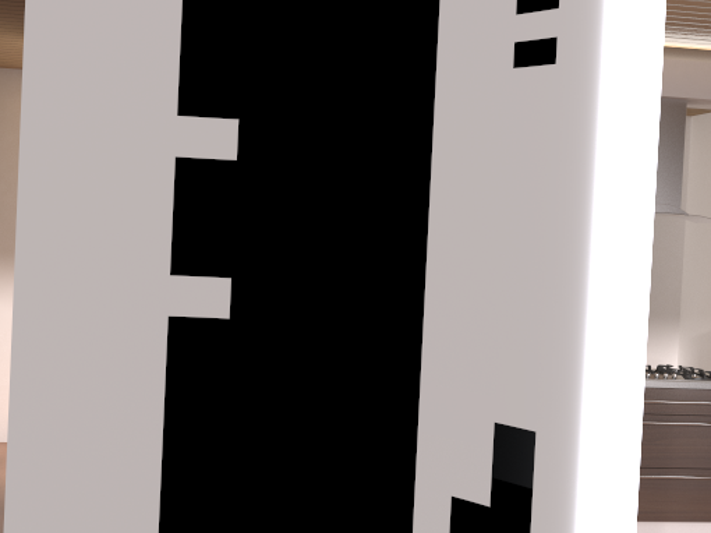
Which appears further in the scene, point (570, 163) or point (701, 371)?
point (701, 371)

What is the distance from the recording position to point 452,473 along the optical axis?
115 inches

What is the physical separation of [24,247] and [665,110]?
4826mm

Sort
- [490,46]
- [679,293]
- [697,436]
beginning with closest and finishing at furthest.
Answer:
[490,46] → [697,436] → [679,293]

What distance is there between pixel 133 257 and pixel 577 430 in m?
1.13

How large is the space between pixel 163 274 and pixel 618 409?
3.77 ft

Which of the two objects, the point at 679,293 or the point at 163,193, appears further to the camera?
the point at 679,293

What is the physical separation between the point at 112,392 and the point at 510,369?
3.07ft

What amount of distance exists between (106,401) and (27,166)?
1.80 feet

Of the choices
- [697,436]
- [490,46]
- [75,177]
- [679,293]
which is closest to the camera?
[75,177]

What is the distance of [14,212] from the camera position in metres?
8.86

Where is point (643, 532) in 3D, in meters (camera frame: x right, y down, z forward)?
(1.56, 1.44, 6.76)

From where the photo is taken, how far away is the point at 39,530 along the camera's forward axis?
8.94ft

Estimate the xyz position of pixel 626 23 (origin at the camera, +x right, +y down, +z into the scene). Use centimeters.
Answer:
(64, -58, 298)

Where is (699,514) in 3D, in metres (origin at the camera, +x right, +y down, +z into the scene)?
(1.85, 1.34, 6.74)

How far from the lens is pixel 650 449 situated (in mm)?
6672

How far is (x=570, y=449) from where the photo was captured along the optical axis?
2.98 m

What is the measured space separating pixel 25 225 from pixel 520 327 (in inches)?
46.0

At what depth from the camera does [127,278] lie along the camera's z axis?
9.02ft

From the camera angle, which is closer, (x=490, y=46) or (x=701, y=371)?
(x=490, y=46)

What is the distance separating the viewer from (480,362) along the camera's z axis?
9.61 ft

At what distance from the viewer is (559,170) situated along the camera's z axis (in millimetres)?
2956

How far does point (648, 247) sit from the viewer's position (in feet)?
9.97
